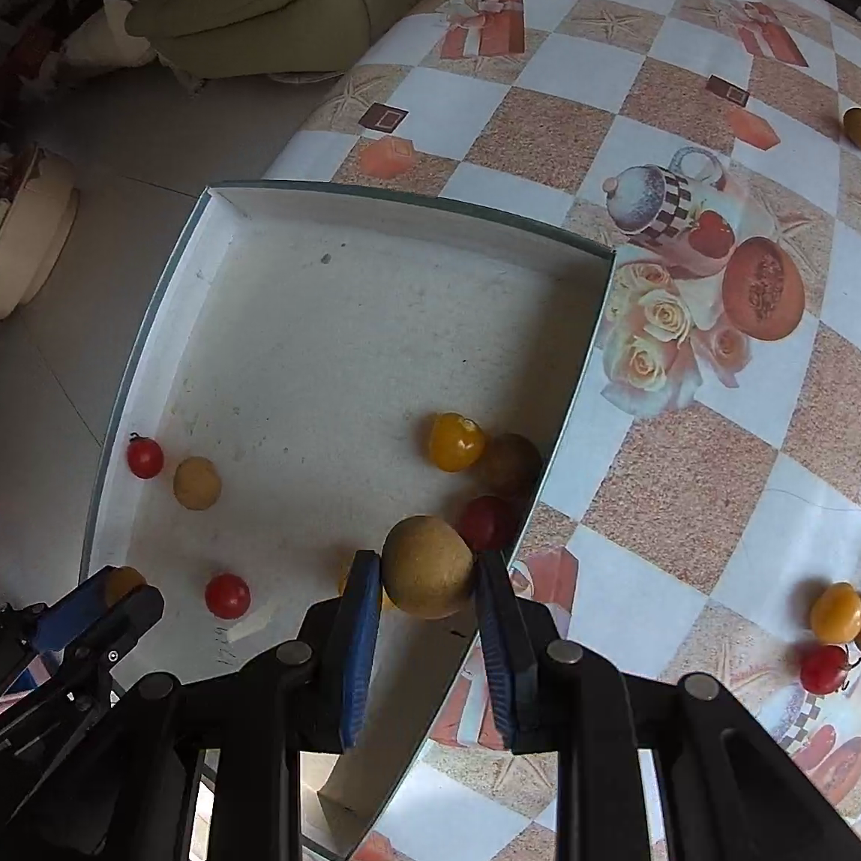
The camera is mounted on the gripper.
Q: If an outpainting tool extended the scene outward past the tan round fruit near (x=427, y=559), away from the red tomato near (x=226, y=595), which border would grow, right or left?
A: Right
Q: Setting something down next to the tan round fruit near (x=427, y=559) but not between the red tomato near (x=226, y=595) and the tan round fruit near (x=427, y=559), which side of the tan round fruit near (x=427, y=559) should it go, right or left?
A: Right
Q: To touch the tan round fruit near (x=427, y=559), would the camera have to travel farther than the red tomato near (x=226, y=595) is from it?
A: No
